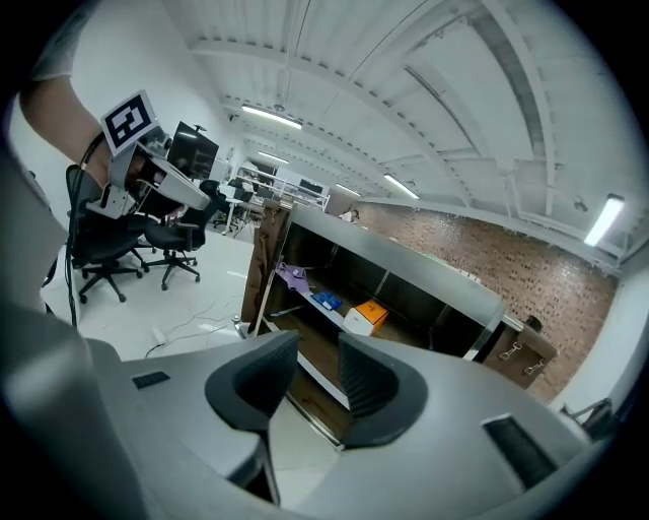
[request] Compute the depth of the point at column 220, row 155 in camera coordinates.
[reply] Looks like 2776 mm.
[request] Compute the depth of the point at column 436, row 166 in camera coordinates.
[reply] Looks like 2082 mm.
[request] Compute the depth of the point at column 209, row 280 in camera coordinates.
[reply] Looks like 1431 mm.
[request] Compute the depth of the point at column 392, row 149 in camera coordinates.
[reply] Looks like 2488 mm.
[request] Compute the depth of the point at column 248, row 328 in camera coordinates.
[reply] Looks like 886 mm.
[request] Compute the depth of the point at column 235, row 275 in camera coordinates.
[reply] Looks like 1752 mm.
